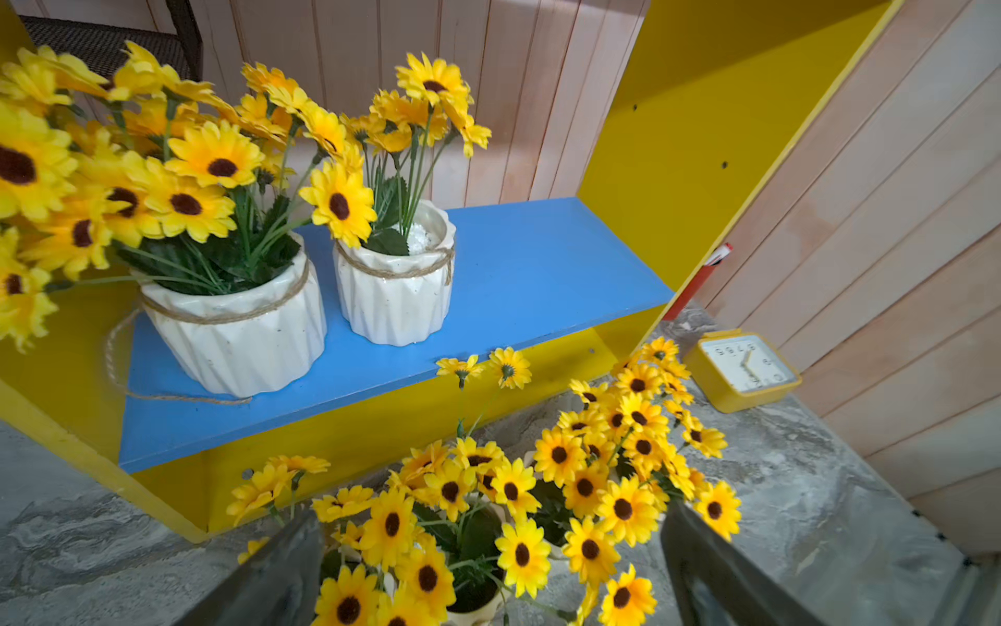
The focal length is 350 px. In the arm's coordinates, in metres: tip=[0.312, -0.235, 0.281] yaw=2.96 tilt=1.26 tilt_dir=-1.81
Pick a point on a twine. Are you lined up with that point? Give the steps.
Twine: at (400, 272)
Going straight down, the gripper lands at: (447, 600)
Error right in the picture ≈ -0.053 m
Error up in the picture ≈ 0.155 m
Picture right, in the arm's axes = (cos(yaw), sin(yaw)) = (cos(2.96), sin(2.96)) = (-0.984, 0.181)
Picture up, in the arm's axes = (-sin(yaw), cos(yaw)) = (-0.181, -0.984)
Move = error right × picture right + error up × picture up = -0.053 × (-0.984, 0.181) + 0.155 × (-0.181, -0.984) = (0.024, -0.162) m
Goal = tip + move = (0.312, -0.235) + (0.024, -0.162) = (0.336, -0.397) m
Length of the move = √(0.024² + (-0.162)²) = 0.164 m
Lined up (within 0.02 m)? 0.164 ≥ 0.02, so no
